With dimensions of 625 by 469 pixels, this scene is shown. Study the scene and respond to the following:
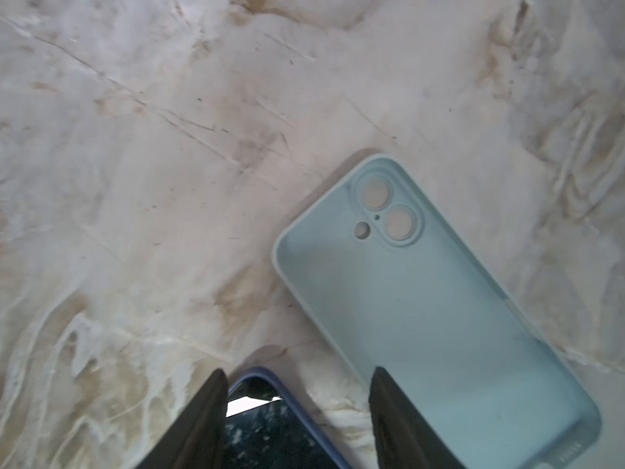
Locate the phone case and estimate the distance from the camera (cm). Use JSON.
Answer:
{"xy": [416, 309], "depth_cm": 12.9}

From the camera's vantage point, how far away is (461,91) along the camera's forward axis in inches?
5.24

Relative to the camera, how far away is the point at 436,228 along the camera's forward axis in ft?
0.427

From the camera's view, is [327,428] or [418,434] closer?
[418,434]

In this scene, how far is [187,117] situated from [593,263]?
20.8 cm

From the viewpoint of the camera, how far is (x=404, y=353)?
0.128 meters

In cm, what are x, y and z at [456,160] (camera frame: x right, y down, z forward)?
(7.0, -3.4, 13.2)

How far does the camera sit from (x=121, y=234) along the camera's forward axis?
13.4 centimetres

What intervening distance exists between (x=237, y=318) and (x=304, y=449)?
63 millimetres

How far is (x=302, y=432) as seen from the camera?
11.9 cm

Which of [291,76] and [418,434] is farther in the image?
[291,76]

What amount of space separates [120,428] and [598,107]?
0.277 m

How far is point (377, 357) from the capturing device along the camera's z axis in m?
0.128

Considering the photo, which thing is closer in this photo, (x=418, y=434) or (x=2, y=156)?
(x=418, y=434)

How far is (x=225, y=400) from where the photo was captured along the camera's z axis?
0.090m

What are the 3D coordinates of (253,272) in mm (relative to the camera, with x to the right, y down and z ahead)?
(-30, 18, 131)

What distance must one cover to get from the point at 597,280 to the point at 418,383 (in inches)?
3.68

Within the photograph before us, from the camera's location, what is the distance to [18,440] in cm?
13.1
